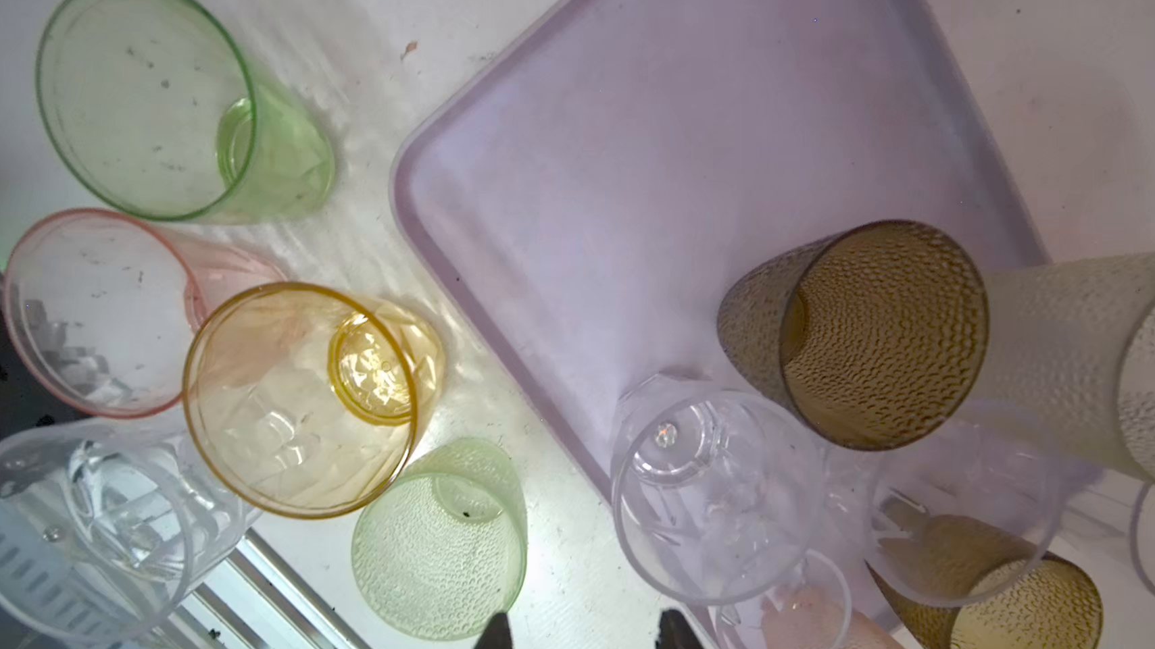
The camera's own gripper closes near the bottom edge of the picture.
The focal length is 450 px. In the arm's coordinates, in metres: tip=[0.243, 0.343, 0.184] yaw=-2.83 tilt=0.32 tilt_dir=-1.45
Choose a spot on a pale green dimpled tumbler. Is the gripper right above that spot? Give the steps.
Pale green dimpled tumbler: at (147, 51)
Going straight down, the gripper lands at: (567, 427)
Offset right in the picture: about -0.167 m
Offset up in the picture: about 0.155 m
Picture right, in the arm's axes = (cos(yaw), sin(yaw)) = (cos(-2.83), sin(-2.83)) = (-0.952, -0.307)
Picture up, in the arm's axes = (-sin(yaw), cos(yaw)) = (0.307, -0.952)
Move = offset right * picture right + offset up * picture up = -0.167 * (-0.952, -0.307) + 0.155 * (0.307, -0.952) = (0.207, -0.096) m
Goal = tip + move = (0.243, 0.343) + (0.207, -0.096) = (0.450, 0.247) m
Distance to move = sqrt(0.207^2 + (-0.096)^2) = 0.228 m
Lined up (within 0.02 m)? 0.228 >= 0.02, so no
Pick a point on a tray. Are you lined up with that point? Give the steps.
Tray: at (706, 119)
Going straight down, the gripper lands at: (567, 427)
Offset right in the picture: about 0.072 m
Offset up in the picture: about 0.154 m
Picture right, in the arm's axes = (cos(yaw), sin(yaw)) = (cos(-2.83), sin(-2.83)) = (-0.952, -0.307)
Picture up, in the arm's axes = (-sin(yaw), cos(yaw)) = (0.307, -0.952)
Move = offset right * picture right + offset up * picture up = 0.072 * (-0.952, -0.307) + 0.154 * (0.307, -0.952) = (-0.021, -0.169) m
Goal = tip + move = (0.243, 0.343) + (-0.021, -0.169) = (0.222, 0.174) m
Distance to move = sqrt((-0.021)^2 + (-0.169)^2) = 0.170 m
Lined up (within 0.02 m)? 0.170 >= 0.02, so no
